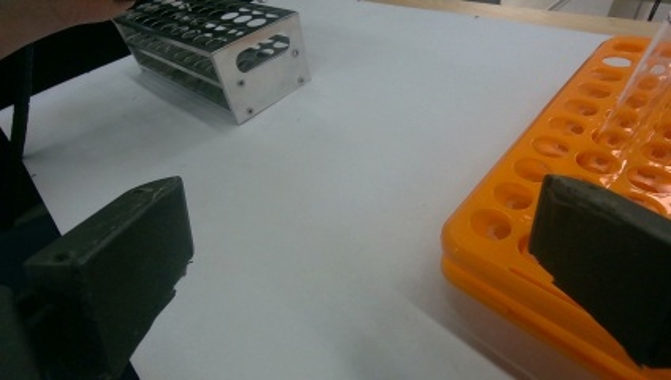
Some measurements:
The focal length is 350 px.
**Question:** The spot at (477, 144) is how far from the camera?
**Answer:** The spot at (477, 144) is at a depth of 11 inches.

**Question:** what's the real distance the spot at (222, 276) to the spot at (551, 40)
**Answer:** A string stretched from the spot at (222, 276) to the spot at (551, 40) would measure 16 inches.

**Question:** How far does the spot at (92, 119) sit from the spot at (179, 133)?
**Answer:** The direct distance between the spot at (179, 133) and the spot at (92, 119) works out to 5 inches.

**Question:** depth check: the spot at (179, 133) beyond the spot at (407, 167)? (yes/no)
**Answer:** yes

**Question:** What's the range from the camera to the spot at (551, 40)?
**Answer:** The distance between the lens and the spot at (551, 40) is 14 inches.

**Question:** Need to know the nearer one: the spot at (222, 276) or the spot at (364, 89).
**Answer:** Comparing how far the spot at (222, 276) and the spot at (364, 89) are from the camera, the nearer is the spot at (222, 276).

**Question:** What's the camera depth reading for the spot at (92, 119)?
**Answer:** The distance from the camera to the spot at (92, 119) comes out to 16 inches.

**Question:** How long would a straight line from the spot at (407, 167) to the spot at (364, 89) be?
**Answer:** From the spot at (407, 167) to the spot at (364, 89) it is 5 inches.

